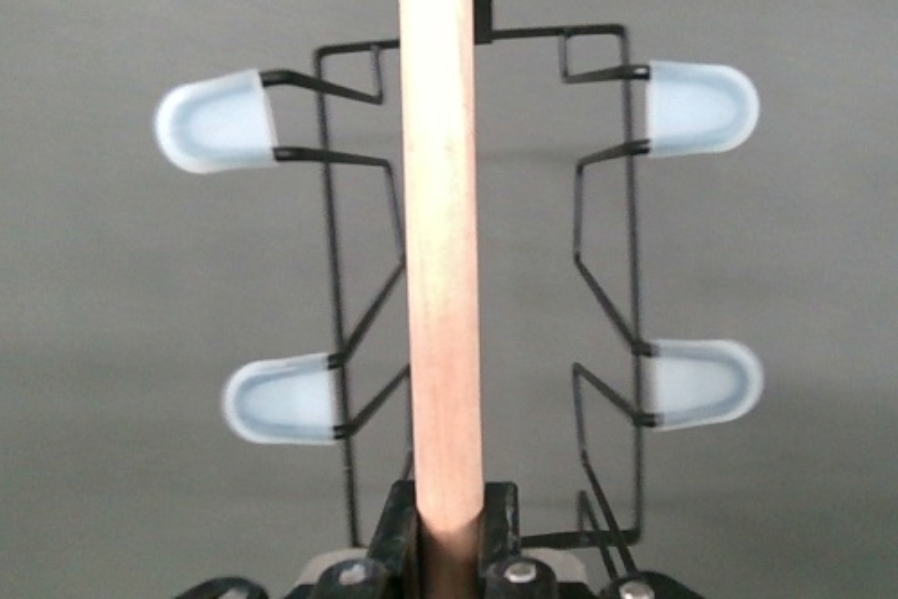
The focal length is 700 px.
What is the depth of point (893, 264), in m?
0.489
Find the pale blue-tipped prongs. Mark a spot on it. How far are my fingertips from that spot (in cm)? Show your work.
Where the fingertips would meet: at (455, 553), depth: about 16.4 cm
Pale blue-tipped prongs: at (215, 121), depth: about 15.1 cm
Ahead = object depth - fingertip depth = 15.1 - 16.4 = -1.3 cm
Right of the fingertips: about -5.1 cm
Down from the fingertips: about -9.9 cm
Distance = sqrt(ahead^2 + right^2 + down^2) = sqrt((-1.3)^2 + (-5.1)^2 + (-9.9)^2) = 11.2 cm
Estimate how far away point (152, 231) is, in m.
0.475
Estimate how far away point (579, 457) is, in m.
0.507
